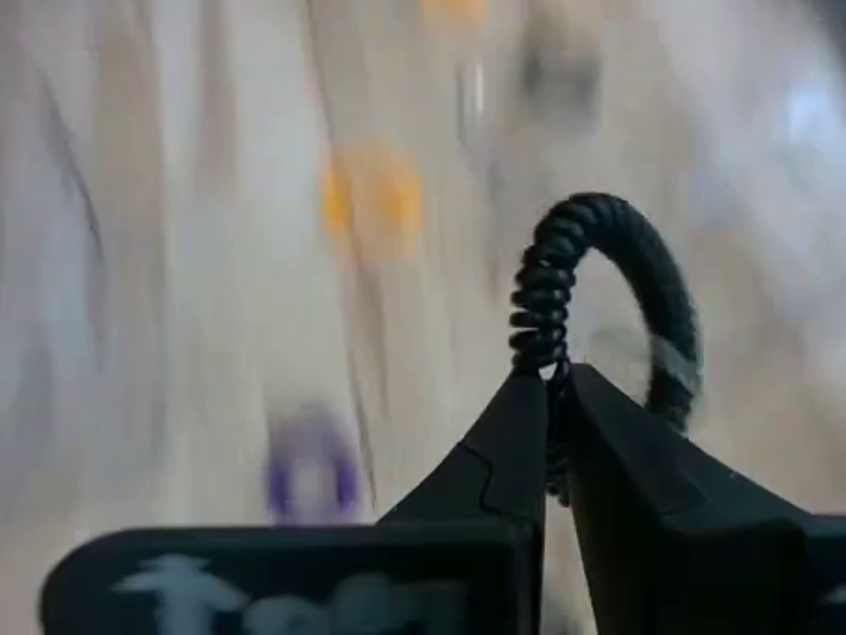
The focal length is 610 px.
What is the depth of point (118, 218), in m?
0.34
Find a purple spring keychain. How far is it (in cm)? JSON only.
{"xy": [311, 454], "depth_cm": 29.4}
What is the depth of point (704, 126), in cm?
38.8
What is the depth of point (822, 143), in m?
0.39
